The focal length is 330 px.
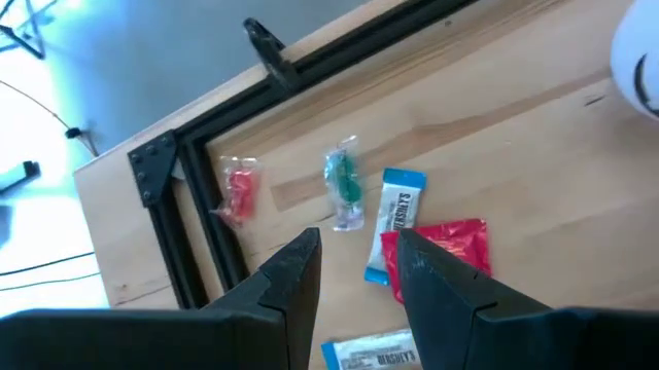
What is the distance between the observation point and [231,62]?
4.399ft

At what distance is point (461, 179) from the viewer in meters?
0.265

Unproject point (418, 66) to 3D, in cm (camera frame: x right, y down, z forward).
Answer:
(7.2, -10.1, 27.5)

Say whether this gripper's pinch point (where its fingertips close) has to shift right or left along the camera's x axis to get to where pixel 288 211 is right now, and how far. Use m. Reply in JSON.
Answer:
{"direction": "left", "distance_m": 0.050}

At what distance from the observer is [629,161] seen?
23.2 centimetres

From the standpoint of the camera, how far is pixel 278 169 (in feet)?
1.029

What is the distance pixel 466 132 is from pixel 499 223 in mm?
76

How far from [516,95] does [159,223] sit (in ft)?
1.113

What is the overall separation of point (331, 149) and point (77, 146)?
1.769 meters

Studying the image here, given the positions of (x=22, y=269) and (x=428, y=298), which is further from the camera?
(x=22, y=269)

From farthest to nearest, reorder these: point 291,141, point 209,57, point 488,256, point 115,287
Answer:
1. point 209,57
2. point 115,287
3. point 291,141
4. point 488,256

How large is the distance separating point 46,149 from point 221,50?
1.081 m

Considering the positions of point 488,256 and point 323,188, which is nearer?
point 488,256

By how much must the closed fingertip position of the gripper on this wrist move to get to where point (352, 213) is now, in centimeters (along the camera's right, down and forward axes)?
(0.8, 0.3, 18.2)

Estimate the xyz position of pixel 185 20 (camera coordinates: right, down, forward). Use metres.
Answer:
(-0.623, -0.718, 1.412)

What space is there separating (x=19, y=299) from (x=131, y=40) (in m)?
1.404

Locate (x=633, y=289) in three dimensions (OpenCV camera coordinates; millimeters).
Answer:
(212, 71, 231)

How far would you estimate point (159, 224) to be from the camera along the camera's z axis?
0.330 metres

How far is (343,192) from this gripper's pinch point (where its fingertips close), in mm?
184

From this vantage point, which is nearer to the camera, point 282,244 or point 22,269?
point 282,244

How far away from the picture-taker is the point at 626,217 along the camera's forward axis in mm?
232

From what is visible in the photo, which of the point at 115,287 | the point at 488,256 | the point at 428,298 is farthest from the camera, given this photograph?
the point at 115,287

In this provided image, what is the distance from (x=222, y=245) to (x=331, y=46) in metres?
0.201

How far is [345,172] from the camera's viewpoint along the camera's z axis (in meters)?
0.292

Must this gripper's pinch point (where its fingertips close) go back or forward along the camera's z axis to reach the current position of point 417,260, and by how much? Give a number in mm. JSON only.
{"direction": "back", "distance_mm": 24}

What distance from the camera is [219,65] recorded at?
1356 millimetres

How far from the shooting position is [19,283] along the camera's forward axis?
1.659m
